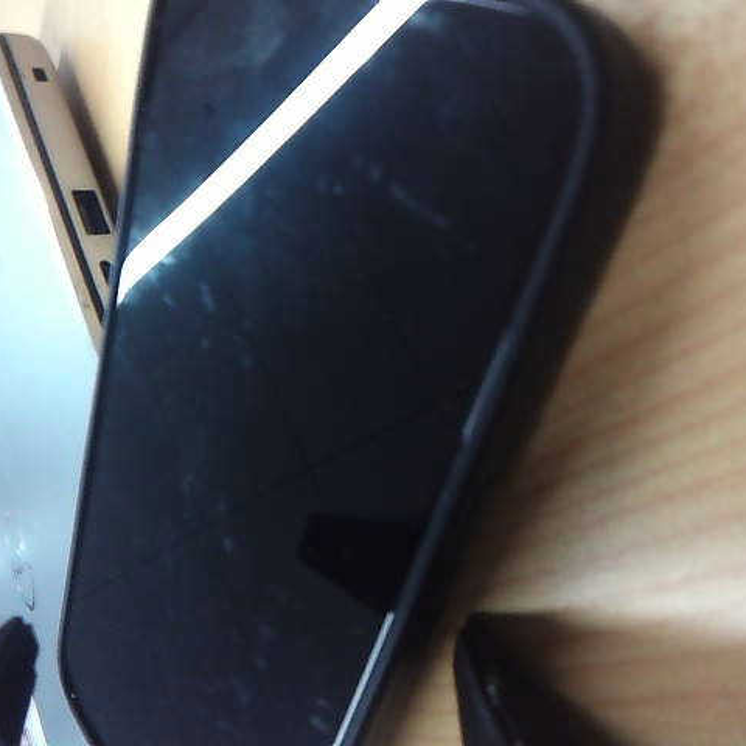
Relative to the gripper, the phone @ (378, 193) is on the right.
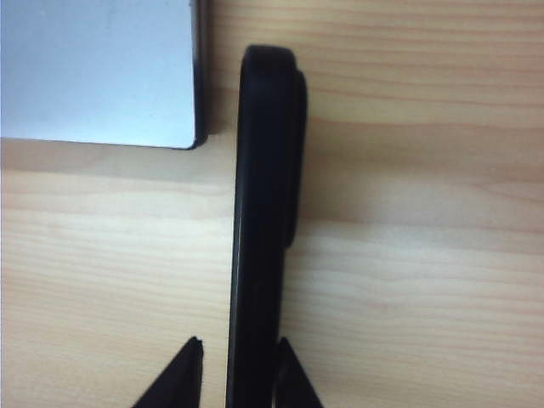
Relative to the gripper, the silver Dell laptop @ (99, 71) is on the left.
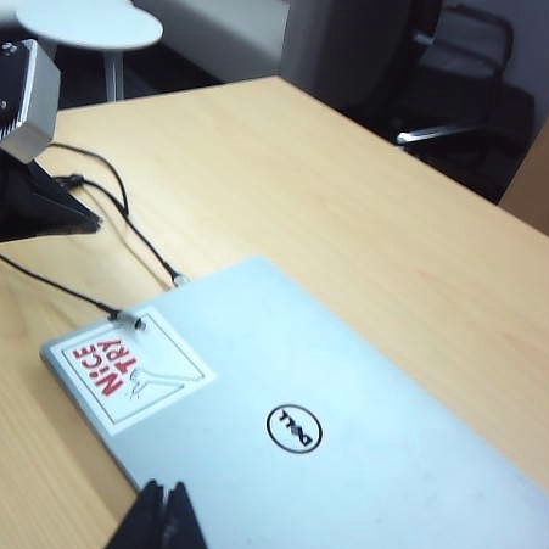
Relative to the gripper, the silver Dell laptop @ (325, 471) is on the right.
